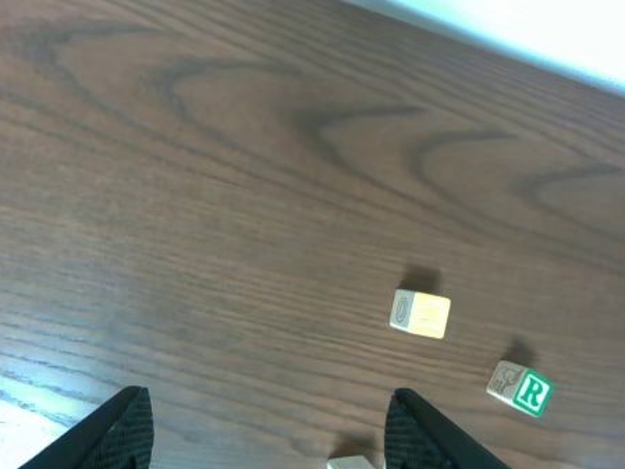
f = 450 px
Prompt: Can I get the width of the cube at column 421, row 308?
Response: 3.9cm

Prompt: From the camera, how far is the cube at column 421, row 308?
Response: 33.4cm

